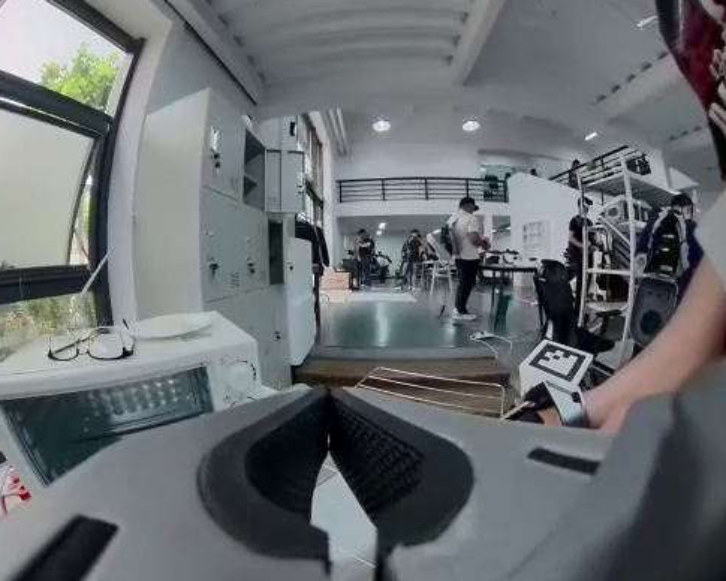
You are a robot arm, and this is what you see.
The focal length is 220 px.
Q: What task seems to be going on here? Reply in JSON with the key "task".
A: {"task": "handling a wire rack beside a small white oven"}
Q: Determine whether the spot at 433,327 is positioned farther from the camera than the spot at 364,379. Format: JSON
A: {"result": true}
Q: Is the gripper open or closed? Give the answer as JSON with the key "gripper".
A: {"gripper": "closed"}
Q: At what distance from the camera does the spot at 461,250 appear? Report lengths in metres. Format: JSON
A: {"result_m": 2.82}
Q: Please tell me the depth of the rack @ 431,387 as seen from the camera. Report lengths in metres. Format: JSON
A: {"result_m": 1.73}
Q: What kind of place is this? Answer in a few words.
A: A large indoor workspace with lockers
